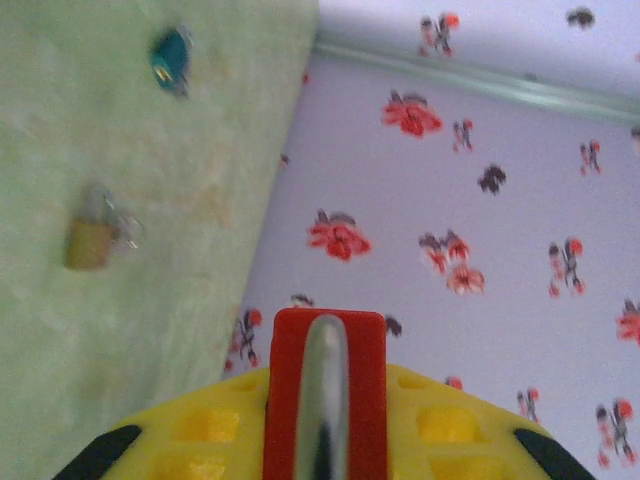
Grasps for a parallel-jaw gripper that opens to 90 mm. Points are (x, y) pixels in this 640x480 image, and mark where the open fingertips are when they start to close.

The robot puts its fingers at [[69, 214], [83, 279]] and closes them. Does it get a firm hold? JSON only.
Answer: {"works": true}

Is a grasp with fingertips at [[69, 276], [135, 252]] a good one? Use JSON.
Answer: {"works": false, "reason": "finger_hits_object"}

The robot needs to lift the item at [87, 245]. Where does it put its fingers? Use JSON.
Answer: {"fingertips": [[73, 287], [95, 200]]}

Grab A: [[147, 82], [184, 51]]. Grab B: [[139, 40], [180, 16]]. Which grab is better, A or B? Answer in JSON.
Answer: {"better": "A", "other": "slips"}

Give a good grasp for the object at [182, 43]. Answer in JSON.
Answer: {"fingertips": [[163, 106], [170, 8]]}

